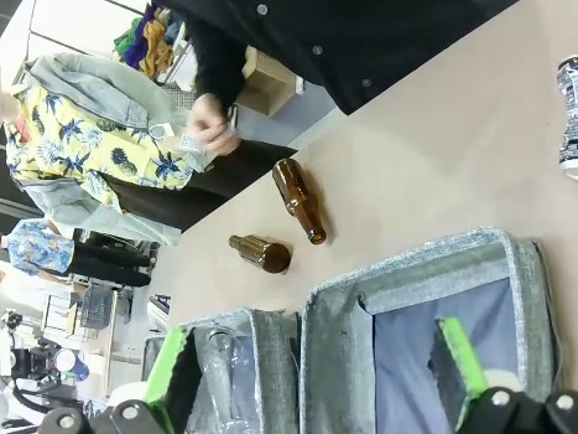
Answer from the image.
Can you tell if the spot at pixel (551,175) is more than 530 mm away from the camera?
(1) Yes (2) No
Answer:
(2)
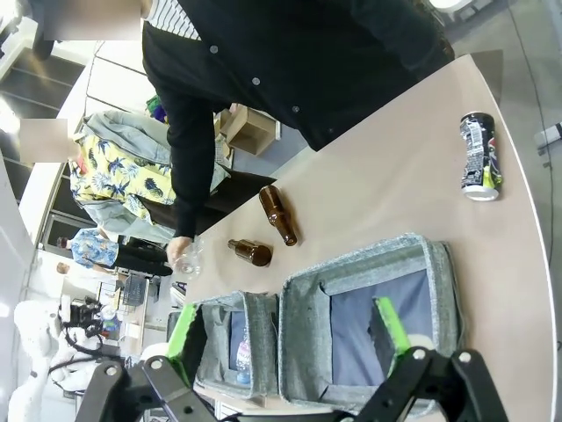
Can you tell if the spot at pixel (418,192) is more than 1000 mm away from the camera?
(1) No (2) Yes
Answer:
(1)
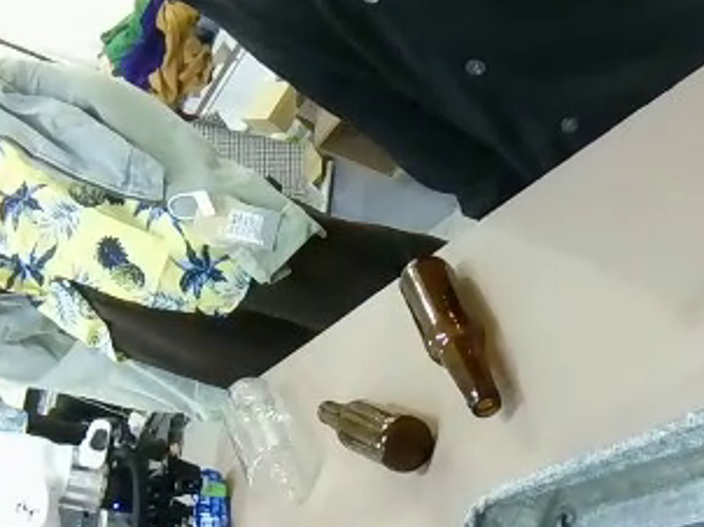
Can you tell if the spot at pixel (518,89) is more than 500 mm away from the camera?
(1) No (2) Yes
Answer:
(2)
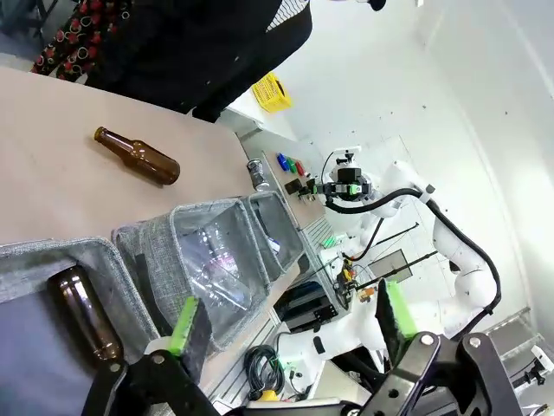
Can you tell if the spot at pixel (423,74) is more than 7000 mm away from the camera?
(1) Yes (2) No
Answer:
(2)
